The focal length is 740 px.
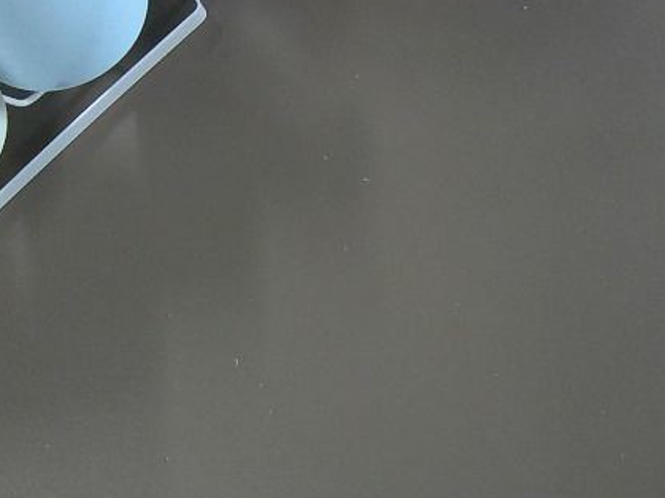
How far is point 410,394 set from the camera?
367 millimetres

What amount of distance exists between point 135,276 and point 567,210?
0.218 metres

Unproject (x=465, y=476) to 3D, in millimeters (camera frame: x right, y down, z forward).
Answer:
(65, 112, 366)

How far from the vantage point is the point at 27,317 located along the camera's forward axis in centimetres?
37.4

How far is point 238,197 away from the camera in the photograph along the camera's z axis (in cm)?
37.0

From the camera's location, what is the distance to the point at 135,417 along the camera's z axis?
37.2cm

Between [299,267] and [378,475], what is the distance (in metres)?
0.109

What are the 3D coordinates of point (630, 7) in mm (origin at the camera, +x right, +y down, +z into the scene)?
(150, -121, 363)

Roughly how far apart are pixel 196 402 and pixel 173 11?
0.637 feet

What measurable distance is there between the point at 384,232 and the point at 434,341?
0.195ft

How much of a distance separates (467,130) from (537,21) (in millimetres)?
66

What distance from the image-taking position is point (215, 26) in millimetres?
371

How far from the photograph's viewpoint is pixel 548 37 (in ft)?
1.195

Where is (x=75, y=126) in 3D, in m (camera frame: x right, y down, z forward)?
(-0.127, -0.061, 0.365)

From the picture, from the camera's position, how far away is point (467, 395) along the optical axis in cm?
36.6

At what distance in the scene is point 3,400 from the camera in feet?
1.229

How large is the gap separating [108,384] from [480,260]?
19.4 cm

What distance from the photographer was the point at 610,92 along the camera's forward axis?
36.3 centimetres
